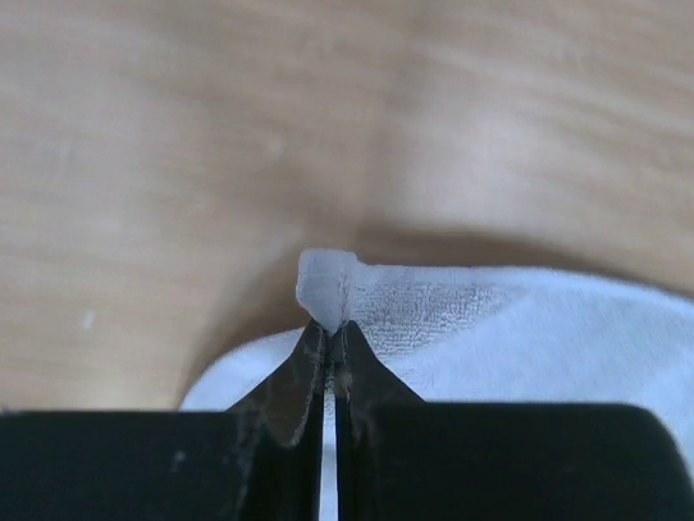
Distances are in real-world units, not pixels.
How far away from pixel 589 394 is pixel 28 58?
0.236 meters

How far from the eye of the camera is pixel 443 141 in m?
0.171

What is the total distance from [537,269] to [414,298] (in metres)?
0.048

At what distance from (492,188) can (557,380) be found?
85mm

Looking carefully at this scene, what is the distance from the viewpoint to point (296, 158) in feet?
0.558

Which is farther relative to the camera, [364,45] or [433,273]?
[433,273]

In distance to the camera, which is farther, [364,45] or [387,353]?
[387,353]

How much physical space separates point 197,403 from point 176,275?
5.8 cm

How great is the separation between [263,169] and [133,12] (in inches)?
2.33

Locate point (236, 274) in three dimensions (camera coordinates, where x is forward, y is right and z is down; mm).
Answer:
(188, -41, 5)

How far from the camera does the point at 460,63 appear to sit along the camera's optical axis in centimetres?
16.0

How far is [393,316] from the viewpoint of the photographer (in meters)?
0.184

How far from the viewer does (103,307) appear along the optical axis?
0.625 ft

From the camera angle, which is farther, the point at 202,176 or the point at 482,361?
the point at 482,361

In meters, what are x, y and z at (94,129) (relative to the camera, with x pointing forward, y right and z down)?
(0.161, -0.081, -0.042)

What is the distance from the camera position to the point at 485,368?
196mm

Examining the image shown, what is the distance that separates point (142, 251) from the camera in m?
0.181

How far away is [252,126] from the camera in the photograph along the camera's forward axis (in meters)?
0.164

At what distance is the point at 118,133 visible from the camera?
162 millimetres

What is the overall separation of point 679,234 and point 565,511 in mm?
202

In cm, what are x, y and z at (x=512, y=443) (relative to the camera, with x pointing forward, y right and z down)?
(3.3, 1.1, 1.2)
